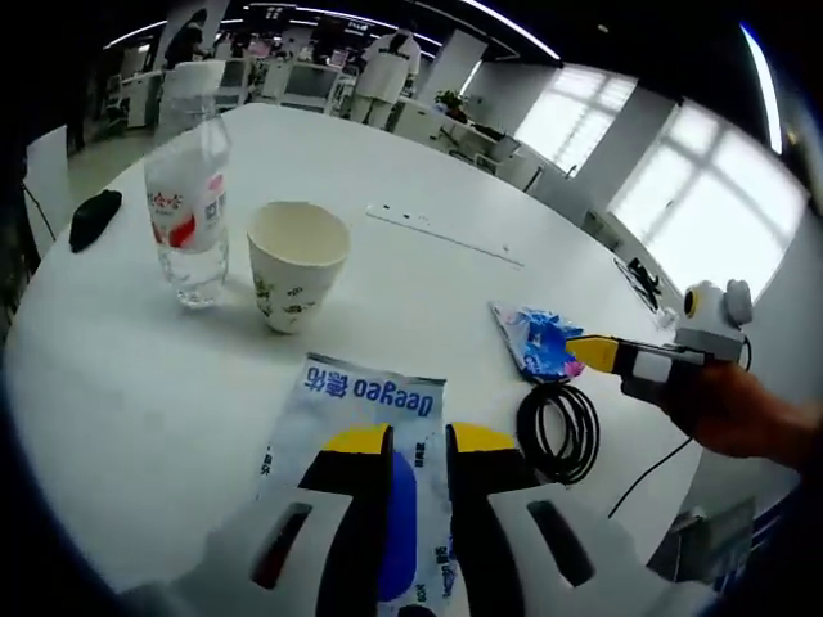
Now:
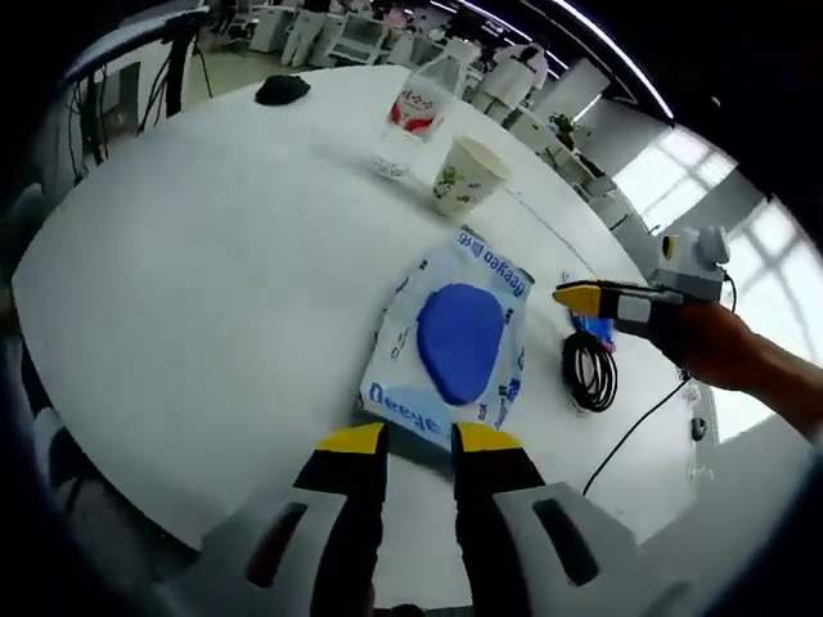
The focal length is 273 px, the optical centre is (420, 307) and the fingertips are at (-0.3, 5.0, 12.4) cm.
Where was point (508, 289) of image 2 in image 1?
[408, 415]
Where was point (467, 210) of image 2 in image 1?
[313, 311]
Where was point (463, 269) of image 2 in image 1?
[327, 428]
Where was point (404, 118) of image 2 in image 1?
[164, 234]
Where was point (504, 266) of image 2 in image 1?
[390, 389]
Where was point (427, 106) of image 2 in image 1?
[174, 203]
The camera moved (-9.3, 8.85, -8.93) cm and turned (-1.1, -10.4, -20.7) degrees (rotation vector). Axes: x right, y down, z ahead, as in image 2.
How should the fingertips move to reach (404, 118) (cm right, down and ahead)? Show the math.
In image 1: (164, 234)
Lens distortion: too large to triangulate
Depth ≈ 21.9 cm
Right of the camera ≈ -1.6 cm
Down from the camera ≈ -18.4 cm
Offset = (right, down, depth) − fingertips = (-1.6, -18.4, 21.9) − (-0.3, 5.0, 12.4) = (-1.3, -23.4, 9.5) cm
Between the fingers? no
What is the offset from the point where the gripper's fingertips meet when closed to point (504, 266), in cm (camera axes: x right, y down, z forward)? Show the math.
In image 1: (390, 389)
Lens distortion: small
Without the rotation = (390, 389) rotated by (1.1, 10.4, 20.7) degrees = (413, 376)
Shift in y = 376 − 266 = 110 px
Pixels from centre = 376 − 307 = 69 px
Depth = (focal length × move down − pixels from centre × move ahead) / shift = (273 × 8.85 − 69 × (-8.93)) / 110 = (2416.05 − (-616.17)) / 110 = 3032.22 / 110 = 27.6 cm
Right of the camera ≈ 8.9 cm
Down from the camera ≈ -4.3 cm
Offset = (right, down, depth) − fingertips = (8.9, -4.3, 27.6) − (-0.3, 5.0, 12.4) = (9.2, -9.3, 15.2) cm
Between the fingers? no
